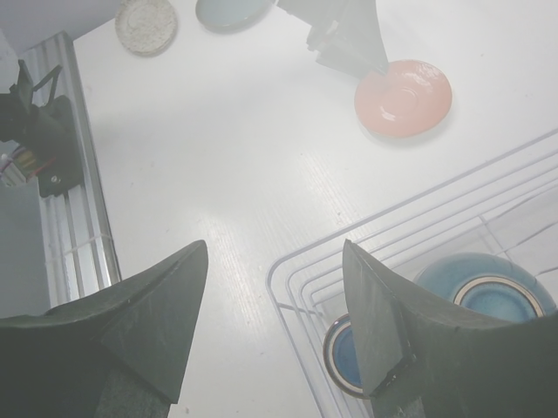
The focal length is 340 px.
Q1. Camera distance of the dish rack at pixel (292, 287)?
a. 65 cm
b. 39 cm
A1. b

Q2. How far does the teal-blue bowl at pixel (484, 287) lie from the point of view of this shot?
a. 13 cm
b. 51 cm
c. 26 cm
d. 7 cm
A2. c

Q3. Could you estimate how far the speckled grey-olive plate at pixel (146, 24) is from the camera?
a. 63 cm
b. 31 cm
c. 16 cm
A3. a

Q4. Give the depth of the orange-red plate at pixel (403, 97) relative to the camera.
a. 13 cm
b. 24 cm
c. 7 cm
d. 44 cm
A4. d

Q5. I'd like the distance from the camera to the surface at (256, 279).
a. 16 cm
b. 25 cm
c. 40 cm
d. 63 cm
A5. c

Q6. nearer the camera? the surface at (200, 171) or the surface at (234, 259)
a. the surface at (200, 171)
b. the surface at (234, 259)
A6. b

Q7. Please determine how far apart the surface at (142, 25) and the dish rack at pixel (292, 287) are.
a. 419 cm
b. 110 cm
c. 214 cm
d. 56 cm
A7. d

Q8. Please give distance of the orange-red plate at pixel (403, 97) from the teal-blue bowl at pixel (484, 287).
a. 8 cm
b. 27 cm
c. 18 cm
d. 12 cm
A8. b

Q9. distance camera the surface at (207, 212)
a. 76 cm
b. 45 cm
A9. b

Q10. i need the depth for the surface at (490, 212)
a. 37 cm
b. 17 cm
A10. a

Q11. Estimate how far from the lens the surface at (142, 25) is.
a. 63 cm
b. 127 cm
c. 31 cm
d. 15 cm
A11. a

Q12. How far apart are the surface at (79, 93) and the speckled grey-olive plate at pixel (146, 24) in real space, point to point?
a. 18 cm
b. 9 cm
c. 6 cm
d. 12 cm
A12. a

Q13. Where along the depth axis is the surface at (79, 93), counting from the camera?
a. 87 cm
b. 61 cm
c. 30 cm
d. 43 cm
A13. b

